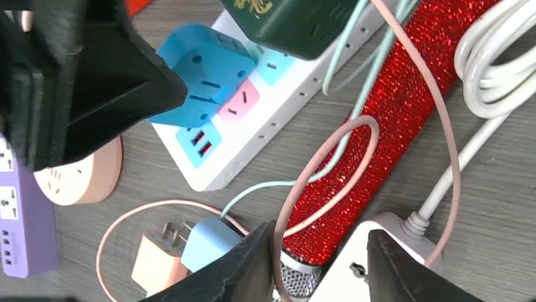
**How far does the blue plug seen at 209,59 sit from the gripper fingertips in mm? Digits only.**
133

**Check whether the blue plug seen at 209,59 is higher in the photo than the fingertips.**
yes

